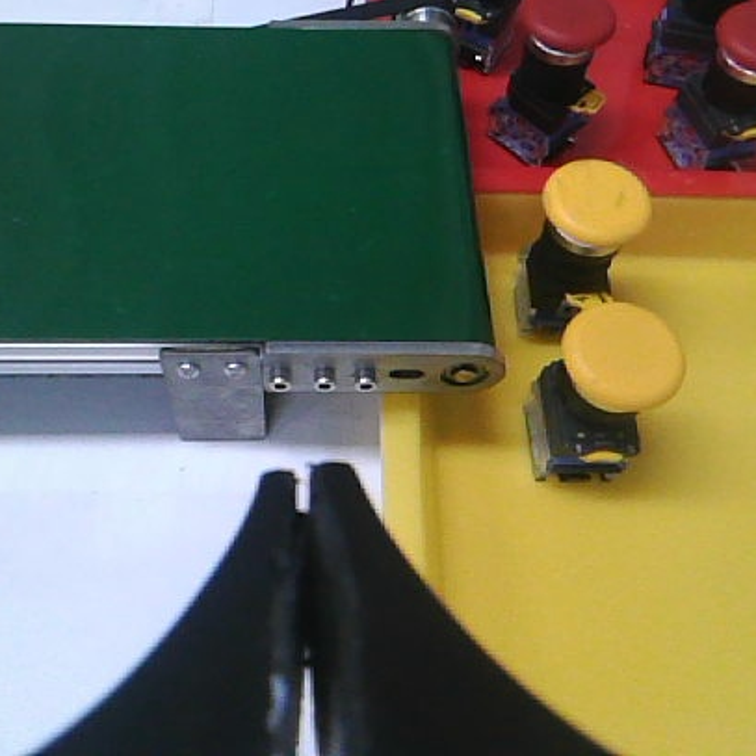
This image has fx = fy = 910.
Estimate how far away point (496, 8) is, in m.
0.43
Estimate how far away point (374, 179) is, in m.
0.34
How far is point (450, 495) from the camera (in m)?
0.34
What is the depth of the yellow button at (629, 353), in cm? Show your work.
Actual span ≈ 3.6 cm
Opposite edges: (570, 377), (672, 336)
Span in pixels = √((672 - 570)² + (377 - 336)²) = 110 px
Depth = focal length × actual span / span in pixels = 910 × 3.6 / 110 = 29.8 cm
